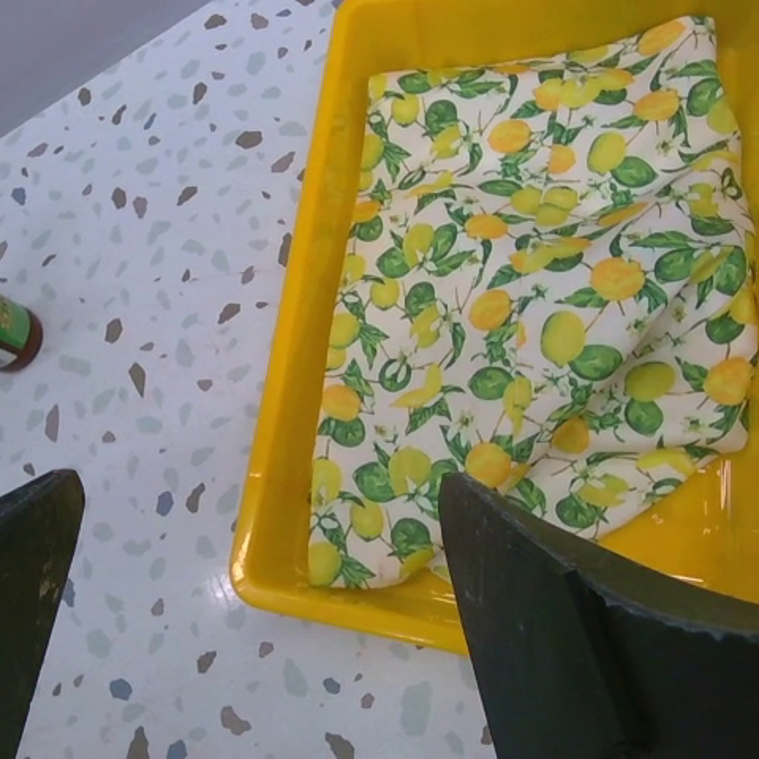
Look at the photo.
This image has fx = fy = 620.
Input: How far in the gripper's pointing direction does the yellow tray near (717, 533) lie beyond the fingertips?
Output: ~6.1 cm
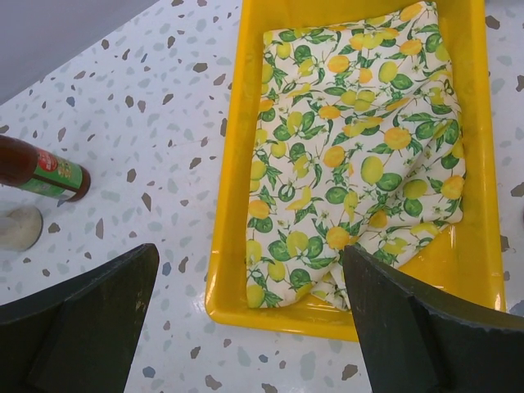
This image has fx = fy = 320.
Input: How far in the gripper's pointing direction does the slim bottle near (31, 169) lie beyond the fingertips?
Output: ~17.8 cm
